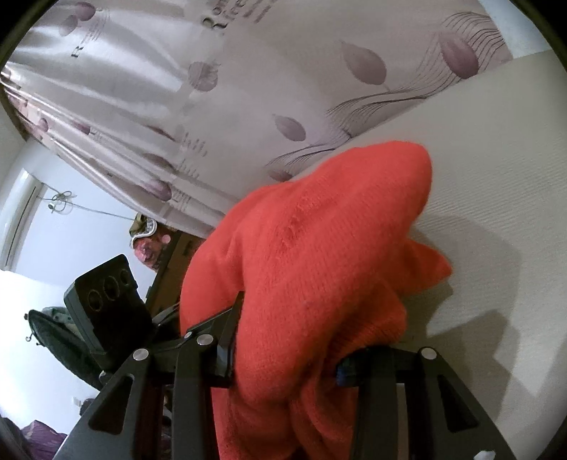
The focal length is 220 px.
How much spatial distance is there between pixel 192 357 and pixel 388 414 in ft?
0.222

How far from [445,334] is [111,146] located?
98.2 centimetres

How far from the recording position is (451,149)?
172mm

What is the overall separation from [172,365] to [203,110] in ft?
1.659

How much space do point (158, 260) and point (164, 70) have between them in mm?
1072

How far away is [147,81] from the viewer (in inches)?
13.78

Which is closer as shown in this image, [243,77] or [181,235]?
[243,77]

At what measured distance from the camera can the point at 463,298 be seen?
0.361ft

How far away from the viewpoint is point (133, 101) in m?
0.396

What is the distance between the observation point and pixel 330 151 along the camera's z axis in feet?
1.492

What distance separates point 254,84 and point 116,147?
603 millimetres

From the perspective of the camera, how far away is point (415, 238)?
0.172 metres

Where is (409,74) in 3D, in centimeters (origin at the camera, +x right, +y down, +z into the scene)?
(18.3, -23.1, 22.1)

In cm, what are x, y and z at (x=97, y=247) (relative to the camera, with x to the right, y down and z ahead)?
(-139.8, 10.9, 120.5)

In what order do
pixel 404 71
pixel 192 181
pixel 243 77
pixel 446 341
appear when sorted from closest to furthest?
pixel 446 341
pixel 404 71
pixel 243 77
pixel 192 181

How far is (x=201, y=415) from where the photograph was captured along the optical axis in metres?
0.041

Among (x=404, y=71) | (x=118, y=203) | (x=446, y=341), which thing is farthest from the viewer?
(x=118, y=203)

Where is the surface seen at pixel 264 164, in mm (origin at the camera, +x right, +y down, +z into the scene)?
(-50, -171, 556)

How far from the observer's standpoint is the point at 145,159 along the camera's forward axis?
64.3cm

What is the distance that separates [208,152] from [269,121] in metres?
0.208

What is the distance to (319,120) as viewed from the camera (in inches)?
15.13

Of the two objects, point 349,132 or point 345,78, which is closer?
point 345,78

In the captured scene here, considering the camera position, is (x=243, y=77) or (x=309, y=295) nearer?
(x=309, y=295)
